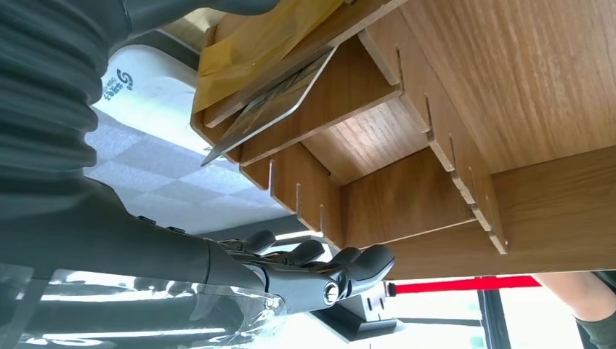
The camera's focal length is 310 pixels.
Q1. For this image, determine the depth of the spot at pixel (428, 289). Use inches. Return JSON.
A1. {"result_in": 52.2}

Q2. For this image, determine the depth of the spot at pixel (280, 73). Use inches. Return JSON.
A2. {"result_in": 5.0}

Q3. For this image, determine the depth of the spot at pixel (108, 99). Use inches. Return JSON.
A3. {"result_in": 8.1}

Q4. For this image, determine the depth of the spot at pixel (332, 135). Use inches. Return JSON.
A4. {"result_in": 8.1}

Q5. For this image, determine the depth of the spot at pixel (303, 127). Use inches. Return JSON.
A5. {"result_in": 5.8}

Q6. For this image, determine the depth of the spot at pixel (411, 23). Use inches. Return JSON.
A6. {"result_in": 5.7}

